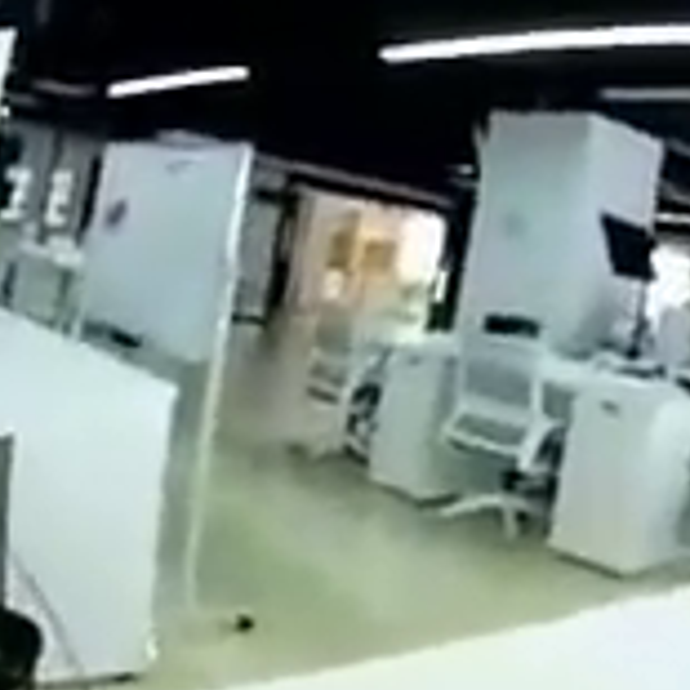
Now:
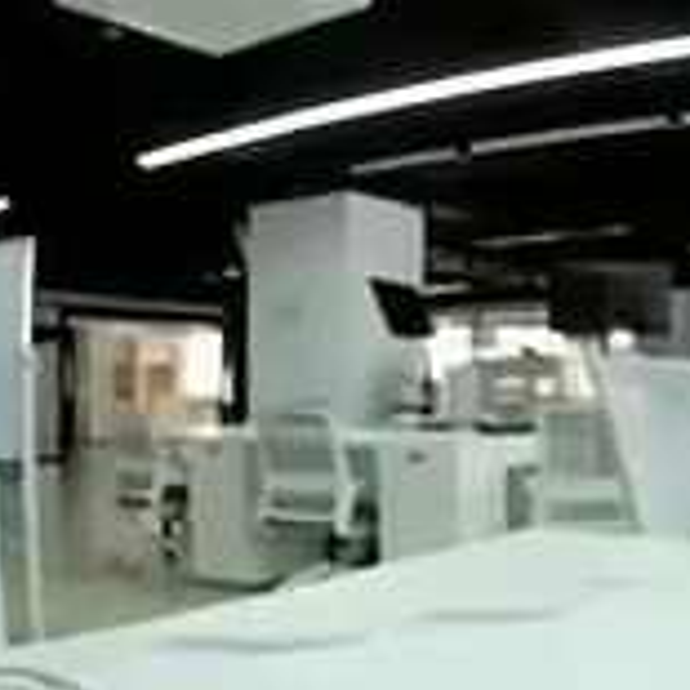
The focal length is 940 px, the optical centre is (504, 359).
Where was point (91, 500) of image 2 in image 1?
[286, 370]
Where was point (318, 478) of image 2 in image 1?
[510, 410]
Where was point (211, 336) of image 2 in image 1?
[434, 225]
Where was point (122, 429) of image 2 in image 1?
[327, 309]
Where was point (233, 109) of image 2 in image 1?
[483, 19]
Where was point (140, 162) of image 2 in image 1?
[382, 55]
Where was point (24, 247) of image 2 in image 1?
[243, 147]
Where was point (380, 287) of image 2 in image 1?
[609, 221]
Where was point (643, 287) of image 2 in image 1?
out of view
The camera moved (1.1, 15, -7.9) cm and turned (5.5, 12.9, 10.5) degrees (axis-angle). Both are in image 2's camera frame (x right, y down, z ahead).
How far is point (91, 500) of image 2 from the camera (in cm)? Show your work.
Same point in image 1: (286, 370)
Lens distortion: too large to triangulate
Estimated depth ≈ 482.1 cm
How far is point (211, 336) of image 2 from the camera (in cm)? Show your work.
Same point in image 1: (434, 225)
Lens distortion: too large to triangulate
Estimated depth ≈ 506.8 cm
